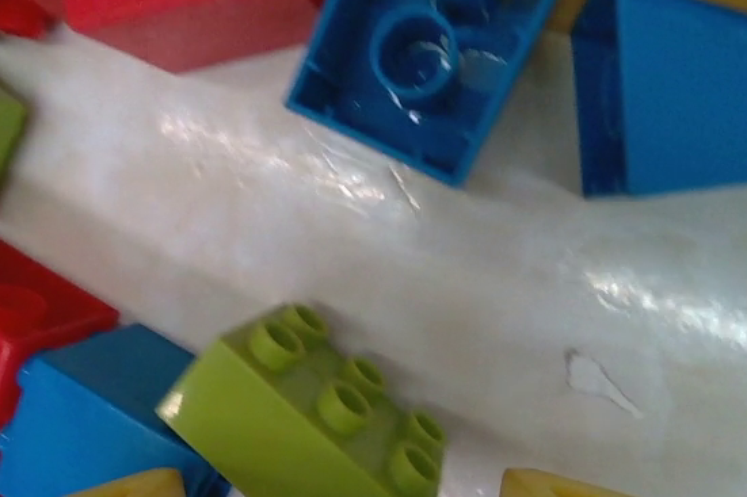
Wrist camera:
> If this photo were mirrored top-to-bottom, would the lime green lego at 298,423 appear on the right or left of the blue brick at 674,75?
left
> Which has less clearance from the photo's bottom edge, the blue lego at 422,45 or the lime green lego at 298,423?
the lime green lego
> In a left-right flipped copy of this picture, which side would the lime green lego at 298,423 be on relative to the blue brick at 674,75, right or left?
right
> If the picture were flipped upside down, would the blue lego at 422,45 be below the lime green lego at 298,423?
yes
